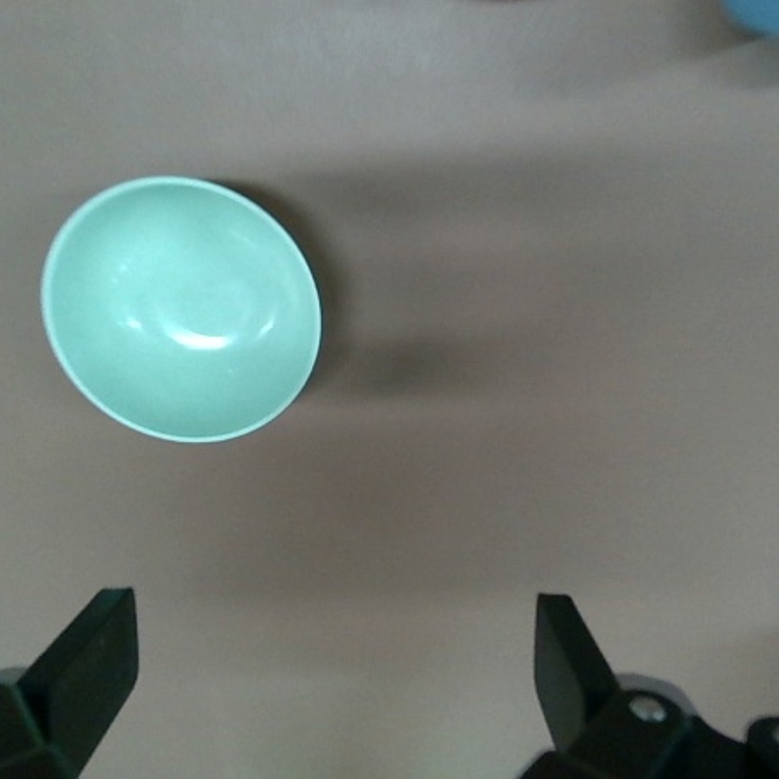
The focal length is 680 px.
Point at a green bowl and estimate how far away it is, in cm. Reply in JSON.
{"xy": [181, 300], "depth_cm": 37.4}
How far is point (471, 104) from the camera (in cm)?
34.4
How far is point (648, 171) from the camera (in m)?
0.355
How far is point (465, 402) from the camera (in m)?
0.405
